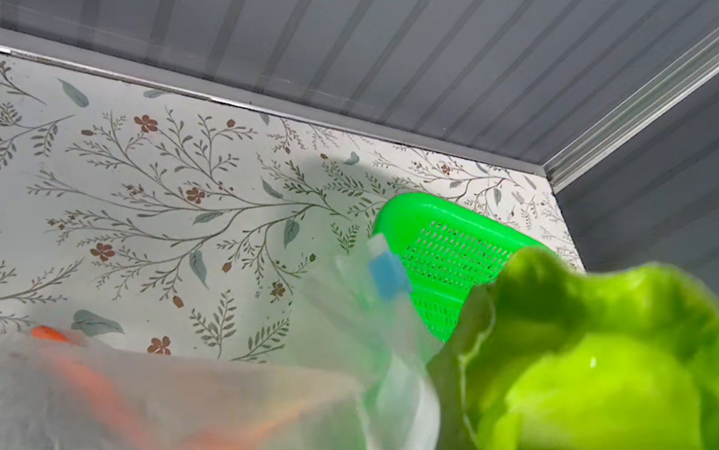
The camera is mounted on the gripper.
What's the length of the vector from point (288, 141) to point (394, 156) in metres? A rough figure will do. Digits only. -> 0.14
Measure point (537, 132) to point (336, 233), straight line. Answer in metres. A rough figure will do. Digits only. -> 0.42
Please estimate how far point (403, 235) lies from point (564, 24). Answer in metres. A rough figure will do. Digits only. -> 0.33
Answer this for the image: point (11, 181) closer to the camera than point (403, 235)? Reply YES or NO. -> YES
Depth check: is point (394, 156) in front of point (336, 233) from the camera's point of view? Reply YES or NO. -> NO
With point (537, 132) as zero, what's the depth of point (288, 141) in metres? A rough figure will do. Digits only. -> -0.22
